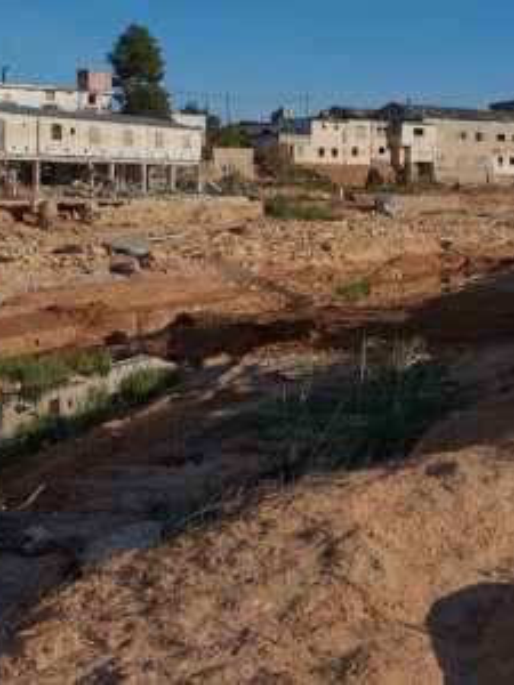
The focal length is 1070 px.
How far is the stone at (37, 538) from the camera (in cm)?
860.2
